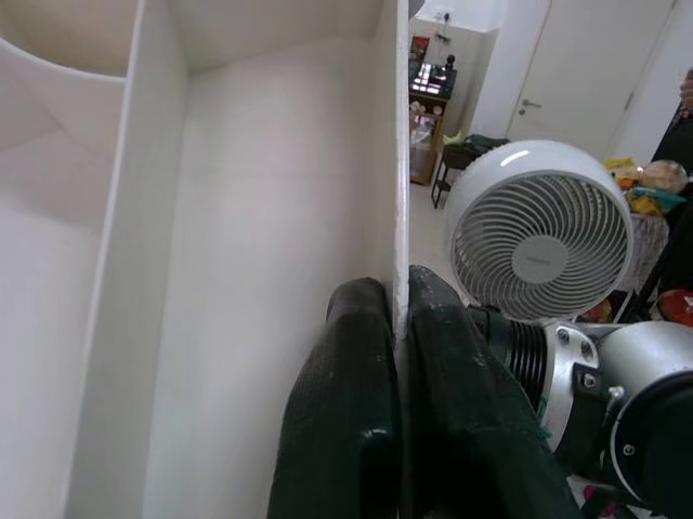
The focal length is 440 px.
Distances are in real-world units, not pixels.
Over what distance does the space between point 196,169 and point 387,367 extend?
114mm

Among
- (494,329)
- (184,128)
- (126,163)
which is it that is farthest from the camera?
(494,329)

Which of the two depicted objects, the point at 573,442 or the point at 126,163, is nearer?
the point at 126,163

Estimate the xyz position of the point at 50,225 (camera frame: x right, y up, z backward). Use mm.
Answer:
(-117, 13, -171)

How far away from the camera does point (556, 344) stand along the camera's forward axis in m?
0.214

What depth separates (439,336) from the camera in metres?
0.066

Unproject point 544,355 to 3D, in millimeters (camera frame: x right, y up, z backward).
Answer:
(94, -47, -214)

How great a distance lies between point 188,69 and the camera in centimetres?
16.7

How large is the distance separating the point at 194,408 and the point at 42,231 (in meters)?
0.107

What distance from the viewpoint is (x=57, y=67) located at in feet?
0.498

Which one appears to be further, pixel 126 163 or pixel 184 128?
pixel 184 128

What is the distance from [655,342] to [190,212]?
0.708 ft

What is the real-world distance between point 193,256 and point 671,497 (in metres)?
0.214

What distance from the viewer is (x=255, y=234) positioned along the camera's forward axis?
0.454 feet

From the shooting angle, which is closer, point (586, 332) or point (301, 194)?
point (301, 194)

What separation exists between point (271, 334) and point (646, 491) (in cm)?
18.0

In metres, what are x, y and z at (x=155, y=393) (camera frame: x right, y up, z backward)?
(-0.052, -0.036, -0.118)

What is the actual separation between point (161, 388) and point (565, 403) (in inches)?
6.96

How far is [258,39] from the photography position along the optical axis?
0.161m

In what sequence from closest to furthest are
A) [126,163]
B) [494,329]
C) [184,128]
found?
[126,163]
[184,128]
[494,329]

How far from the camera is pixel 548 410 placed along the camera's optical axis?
0.206m

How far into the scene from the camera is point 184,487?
107 mm

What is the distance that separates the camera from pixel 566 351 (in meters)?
0.212
